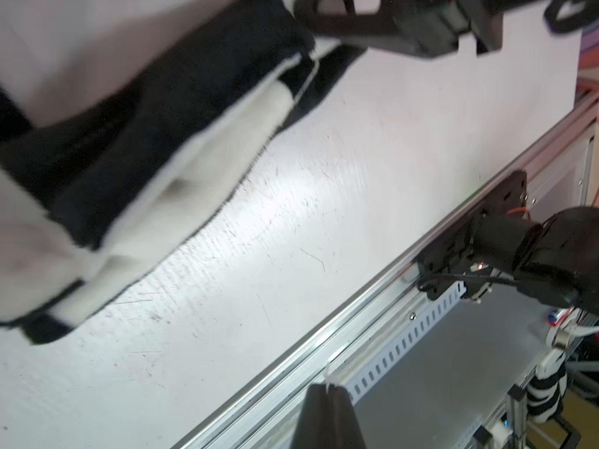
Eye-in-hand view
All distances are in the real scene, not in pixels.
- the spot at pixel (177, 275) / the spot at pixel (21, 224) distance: 9.7 cm
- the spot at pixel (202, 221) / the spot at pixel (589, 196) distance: 67.5 cm
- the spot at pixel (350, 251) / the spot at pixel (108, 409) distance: 21.2 cm
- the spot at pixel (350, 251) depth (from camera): 27.2 cm
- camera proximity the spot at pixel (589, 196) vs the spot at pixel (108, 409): The spot at pixel (108, 409)
